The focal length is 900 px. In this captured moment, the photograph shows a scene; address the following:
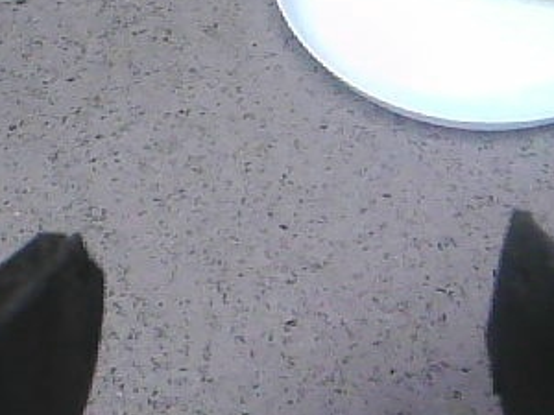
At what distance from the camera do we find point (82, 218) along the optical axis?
0.359 m

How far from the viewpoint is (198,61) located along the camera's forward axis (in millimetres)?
387

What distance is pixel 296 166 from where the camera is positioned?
1.175ft

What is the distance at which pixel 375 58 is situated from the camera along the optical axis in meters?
0.371

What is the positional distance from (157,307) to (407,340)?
91 millimetres

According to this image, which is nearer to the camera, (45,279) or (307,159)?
(45,279)

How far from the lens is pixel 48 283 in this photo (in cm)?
10.4

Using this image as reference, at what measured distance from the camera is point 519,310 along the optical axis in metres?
0.113

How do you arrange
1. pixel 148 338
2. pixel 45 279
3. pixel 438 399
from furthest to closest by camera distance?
pixel 148 338 > pixel 438 399 > pixel 45 279

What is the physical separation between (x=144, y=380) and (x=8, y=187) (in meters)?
0.101

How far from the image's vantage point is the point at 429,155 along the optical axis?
35.4 centimetres

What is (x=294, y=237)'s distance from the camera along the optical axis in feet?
1.133

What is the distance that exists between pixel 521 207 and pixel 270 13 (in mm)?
139

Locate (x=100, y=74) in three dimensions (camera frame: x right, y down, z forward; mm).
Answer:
(-76, -57, 390)

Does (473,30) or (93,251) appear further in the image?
(473,30)

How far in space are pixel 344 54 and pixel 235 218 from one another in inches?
3.25

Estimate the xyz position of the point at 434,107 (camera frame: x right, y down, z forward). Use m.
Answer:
(0.062, -0.039, 0.355)

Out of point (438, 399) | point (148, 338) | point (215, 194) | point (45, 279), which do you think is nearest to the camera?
point (45, 279)

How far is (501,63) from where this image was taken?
1.198ft

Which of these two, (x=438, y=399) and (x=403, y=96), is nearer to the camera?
(x=438, y=399)

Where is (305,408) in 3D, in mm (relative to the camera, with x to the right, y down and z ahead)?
(10, 67, 317)

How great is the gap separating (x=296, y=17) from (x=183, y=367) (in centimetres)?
14.8

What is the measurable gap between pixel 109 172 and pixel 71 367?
260mm
